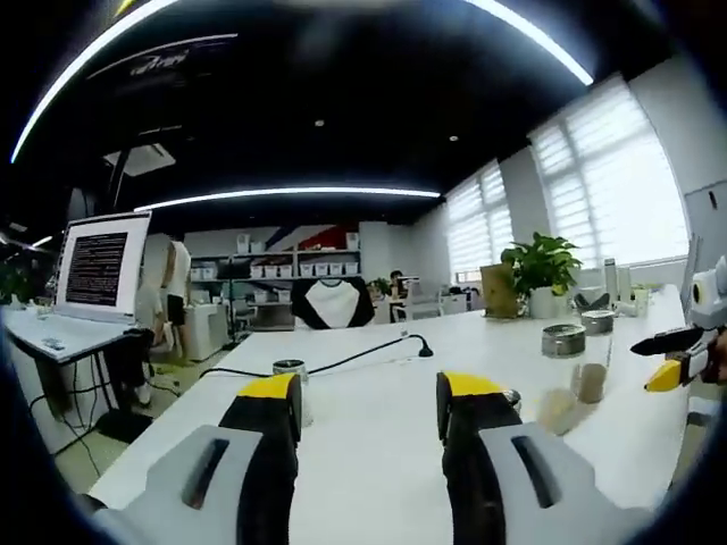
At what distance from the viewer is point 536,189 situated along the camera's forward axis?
218.6 centimetres

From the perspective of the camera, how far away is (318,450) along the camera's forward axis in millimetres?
205

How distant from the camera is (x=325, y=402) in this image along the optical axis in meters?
0.333

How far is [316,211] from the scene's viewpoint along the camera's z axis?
502.8 cm

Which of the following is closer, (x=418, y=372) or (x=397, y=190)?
(x=418, y=372)

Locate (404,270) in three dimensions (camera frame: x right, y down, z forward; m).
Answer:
(0.751, 0.015, 5.386)

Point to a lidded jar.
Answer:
(291, 368)

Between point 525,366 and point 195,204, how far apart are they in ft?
16.914

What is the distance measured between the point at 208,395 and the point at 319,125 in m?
2.480

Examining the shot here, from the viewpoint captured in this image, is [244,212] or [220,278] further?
[244,212]

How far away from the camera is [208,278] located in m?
4.230

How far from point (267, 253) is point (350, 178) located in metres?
2.430

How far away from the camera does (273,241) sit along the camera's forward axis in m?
4.804

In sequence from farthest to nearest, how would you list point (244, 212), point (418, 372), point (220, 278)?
point (244, 212) → point (220, 278) → point (418, 372)

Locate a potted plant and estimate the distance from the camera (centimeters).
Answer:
(543,273), 78.4 centimeters

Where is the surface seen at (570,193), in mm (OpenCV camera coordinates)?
(2075, -798, 1748)

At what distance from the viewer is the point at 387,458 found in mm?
191

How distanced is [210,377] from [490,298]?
1094 mm

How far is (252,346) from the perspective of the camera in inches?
27.46
